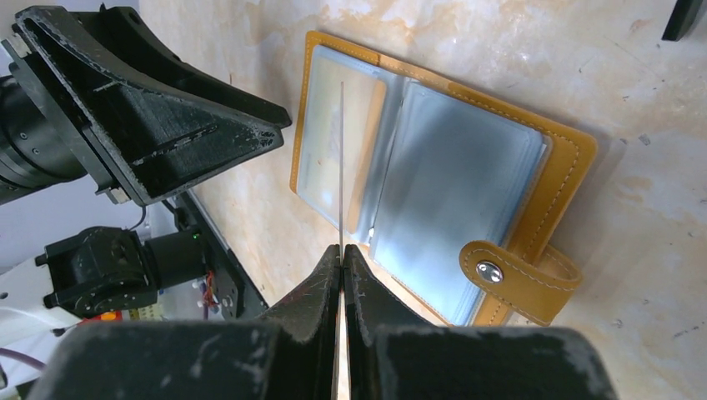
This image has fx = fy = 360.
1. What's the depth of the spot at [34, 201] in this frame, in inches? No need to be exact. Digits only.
23
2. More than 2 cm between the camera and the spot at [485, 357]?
Yep.
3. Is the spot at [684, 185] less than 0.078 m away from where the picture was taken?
Nope.
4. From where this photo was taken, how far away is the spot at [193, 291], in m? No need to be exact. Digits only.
0.56
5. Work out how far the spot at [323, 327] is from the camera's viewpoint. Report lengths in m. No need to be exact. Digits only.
0.07
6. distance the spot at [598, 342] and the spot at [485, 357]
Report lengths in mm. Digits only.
125
